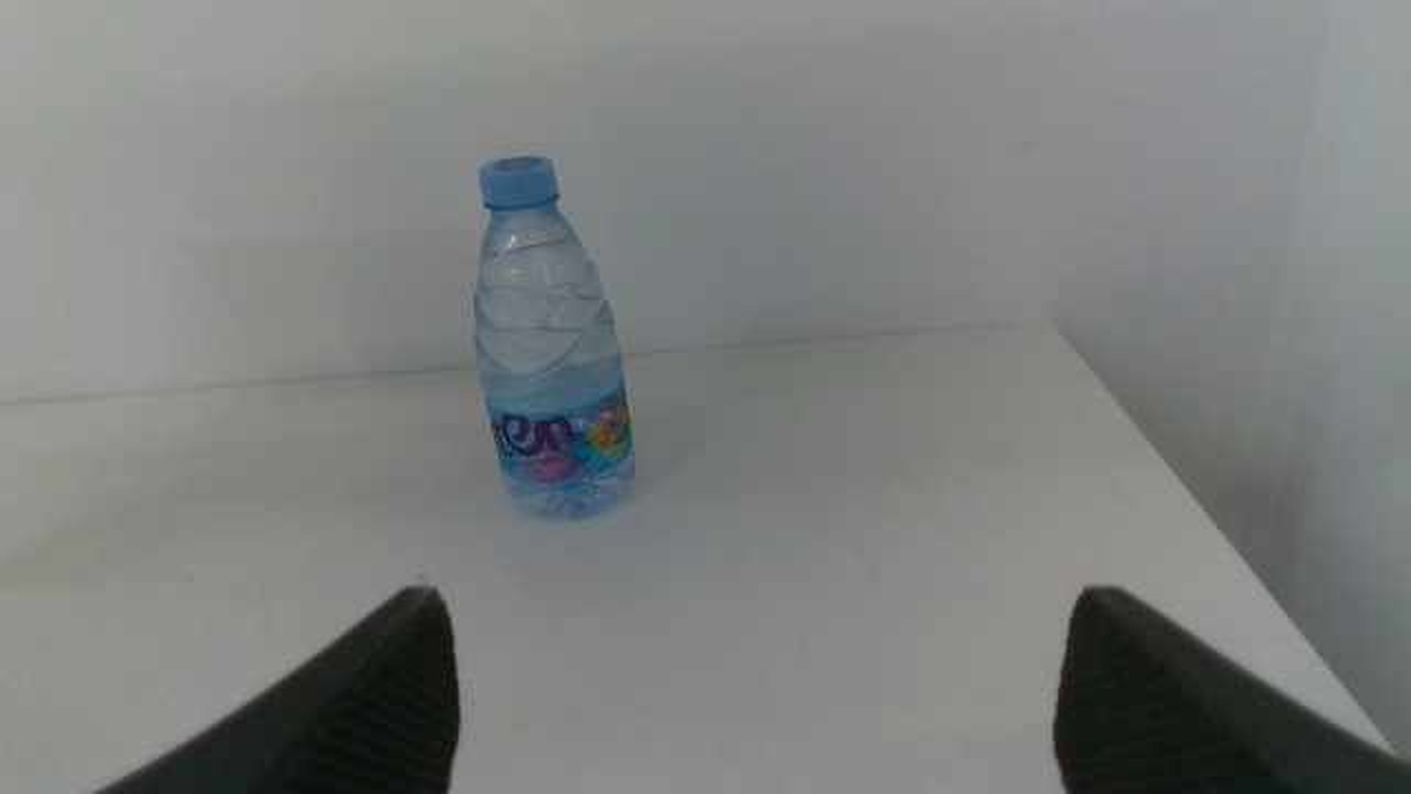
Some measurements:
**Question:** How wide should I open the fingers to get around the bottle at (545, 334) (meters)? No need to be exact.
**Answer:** Maybe 0.06 m.

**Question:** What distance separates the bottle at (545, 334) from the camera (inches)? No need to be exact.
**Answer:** 17 in, roughly.

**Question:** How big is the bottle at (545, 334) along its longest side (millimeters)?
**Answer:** 169 mm.

